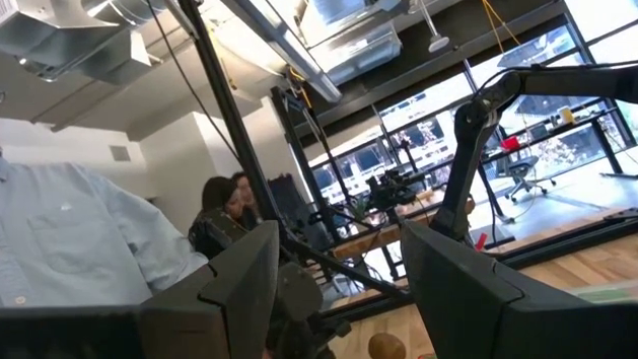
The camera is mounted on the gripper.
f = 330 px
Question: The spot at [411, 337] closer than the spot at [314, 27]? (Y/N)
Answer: Y

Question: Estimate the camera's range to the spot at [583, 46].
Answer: 401 cm

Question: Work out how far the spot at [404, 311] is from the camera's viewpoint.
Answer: 73 cm

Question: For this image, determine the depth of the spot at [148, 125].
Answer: 449 cm

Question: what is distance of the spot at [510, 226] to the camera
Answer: 356 cm

